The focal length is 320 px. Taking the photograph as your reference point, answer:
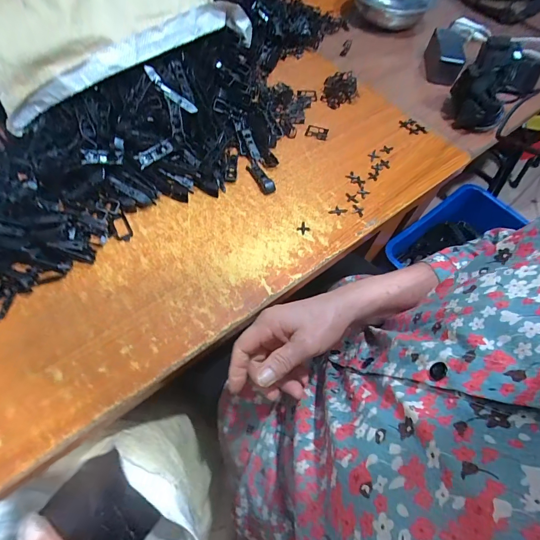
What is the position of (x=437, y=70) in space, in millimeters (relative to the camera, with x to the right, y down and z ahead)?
(368, -439, 707)

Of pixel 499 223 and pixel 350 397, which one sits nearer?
pixel 350 397

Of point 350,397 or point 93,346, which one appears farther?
point 93,346

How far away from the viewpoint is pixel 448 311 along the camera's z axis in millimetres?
246

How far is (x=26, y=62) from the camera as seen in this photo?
1.457 ft

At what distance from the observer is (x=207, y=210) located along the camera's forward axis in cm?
48.7

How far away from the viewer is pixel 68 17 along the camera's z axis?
1.502 feet

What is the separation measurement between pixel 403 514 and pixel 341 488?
51mm

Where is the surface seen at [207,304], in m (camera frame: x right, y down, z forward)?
(-0.080, 0.045, 0.411)

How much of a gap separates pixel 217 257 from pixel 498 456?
361mm

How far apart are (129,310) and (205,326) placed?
9.8cm

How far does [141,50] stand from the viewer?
48.0 centimetres

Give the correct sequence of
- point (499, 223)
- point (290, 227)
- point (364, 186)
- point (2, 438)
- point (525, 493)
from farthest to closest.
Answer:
point (499, 223) → point (364, 186) → point (290, 227) → point (2, 438) → point (525, 493)

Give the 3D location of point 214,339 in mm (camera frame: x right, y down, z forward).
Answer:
(-67, 85, 390)

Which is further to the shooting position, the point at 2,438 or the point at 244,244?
the point at 244,244

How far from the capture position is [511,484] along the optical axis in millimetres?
144

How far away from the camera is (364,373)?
28.9 centimetres

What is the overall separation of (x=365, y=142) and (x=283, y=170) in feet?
0.56

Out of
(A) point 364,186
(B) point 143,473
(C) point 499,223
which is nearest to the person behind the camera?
(B) point 143,473

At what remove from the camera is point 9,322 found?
1.275 feet

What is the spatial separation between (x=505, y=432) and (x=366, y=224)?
1.176 ft

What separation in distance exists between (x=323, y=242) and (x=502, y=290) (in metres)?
0.27

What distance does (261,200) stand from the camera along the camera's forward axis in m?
0.50
